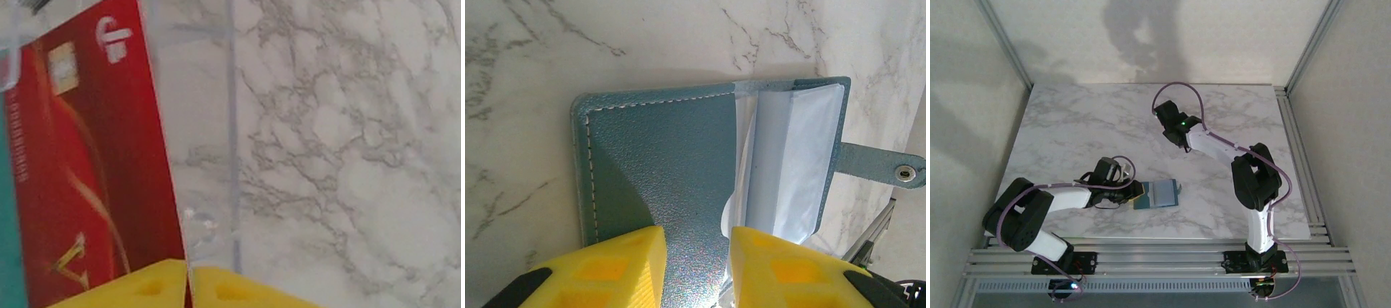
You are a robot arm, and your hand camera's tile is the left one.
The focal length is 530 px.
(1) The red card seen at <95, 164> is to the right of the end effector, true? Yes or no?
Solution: No
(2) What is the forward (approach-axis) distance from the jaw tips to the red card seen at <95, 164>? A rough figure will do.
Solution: ~2 cm
